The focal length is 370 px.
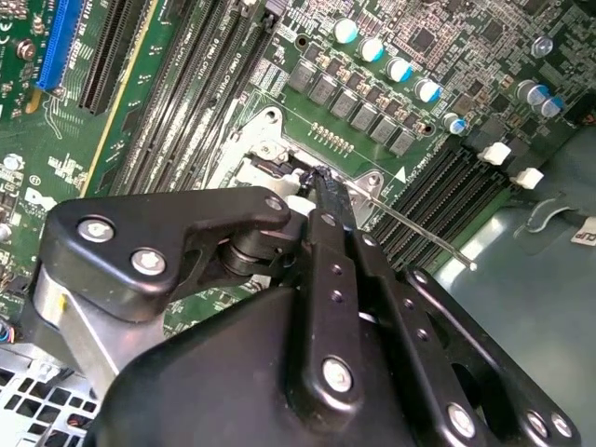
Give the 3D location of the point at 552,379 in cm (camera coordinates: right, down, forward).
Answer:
(9.0, 5.6, 12.9)

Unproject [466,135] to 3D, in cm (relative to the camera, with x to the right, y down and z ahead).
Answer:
(7.5, -3.7, 16.2)

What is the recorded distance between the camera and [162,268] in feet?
0.24

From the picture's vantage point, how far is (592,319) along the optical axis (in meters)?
0.13

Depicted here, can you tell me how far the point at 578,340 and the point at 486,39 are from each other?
0.386 feet

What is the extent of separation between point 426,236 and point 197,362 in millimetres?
152

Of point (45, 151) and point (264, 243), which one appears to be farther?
point (45, 151)

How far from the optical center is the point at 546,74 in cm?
15.2

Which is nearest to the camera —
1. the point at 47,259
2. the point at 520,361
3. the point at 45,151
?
the point at 47,259

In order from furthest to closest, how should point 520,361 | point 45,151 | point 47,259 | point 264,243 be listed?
point 45,151 > point 520,361 > point 264,243 > point 47,259

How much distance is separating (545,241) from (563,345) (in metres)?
0.05

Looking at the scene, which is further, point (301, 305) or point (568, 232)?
point (568, 232)

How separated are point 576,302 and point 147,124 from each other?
0.18 metres

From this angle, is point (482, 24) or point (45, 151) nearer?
point (482, 24)

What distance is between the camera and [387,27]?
144 mm

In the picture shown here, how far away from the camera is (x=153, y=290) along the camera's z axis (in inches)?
2.66

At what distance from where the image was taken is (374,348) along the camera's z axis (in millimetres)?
87

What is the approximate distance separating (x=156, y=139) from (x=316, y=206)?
3.11 inches

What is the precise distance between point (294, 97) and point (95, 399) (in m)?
0.27

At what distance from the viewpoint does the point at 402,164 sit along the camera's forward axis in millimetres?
172

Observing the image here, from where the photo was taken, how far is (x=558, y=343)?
13.3 centimetres

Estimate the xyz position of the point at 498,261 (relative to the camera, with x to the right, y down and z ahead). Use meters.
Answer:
(0.098, 0.020, 0.177)

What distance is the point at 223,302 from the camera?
217mm
